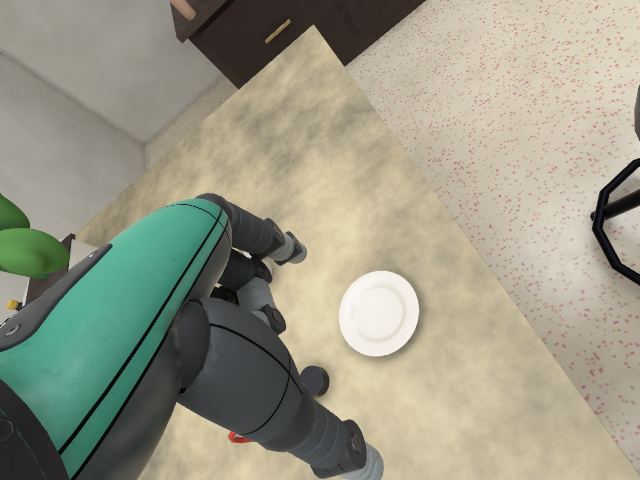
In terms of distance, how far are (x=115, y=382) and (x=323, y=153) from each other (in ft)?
3.003

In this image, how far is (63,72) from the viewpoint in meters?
2.920

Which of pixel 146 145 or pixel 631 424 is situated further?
pixel 146 145

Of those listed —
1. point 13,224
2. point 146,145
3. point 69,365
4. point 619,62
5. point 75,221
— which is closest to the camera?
point 69,365

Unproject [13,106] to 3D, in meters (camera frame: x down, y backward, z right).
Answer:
(-0.896, -2.516, -2.057)

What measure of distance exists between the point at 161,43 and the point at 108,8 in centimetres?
39.8

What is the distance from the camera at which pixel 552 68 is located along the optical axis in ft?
5.512

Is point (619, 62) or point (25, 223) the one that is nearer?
point (25, 223)

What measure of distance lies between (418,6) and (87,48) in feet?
7.987

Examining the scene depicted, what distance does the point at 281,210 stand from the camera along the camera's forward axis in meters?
0.950

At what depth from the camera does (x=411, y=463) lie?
575 millimetres

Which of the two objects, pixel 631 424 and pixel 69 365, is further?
pixel 631 424

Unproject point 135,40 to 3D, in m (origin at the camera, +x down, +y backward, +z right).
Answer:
(-1.547, -2.907, -1.431)

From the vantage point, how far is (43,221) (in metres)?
2.209

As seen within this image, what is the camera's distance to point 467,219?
5.291ft

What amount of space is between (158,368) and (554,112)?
1.920 meters

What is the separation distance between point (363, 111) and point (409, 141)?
1.087m

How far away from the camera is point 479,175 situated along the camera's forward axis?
1.663m

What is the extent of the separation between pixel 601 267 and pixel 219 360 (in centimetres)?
155.8

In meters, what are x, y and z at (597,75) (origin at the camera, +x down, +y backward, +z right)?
(-0.685, -1.560, 1.155)

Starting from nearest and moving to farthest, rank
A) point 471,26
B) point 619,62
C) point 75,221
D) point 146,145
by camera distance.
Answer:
point 619,62 → point 471,26 → point 75,221 → point 146,145

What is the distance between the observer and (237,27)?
207.5cm

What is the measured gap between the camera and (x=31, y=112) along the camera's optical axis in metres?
2.622
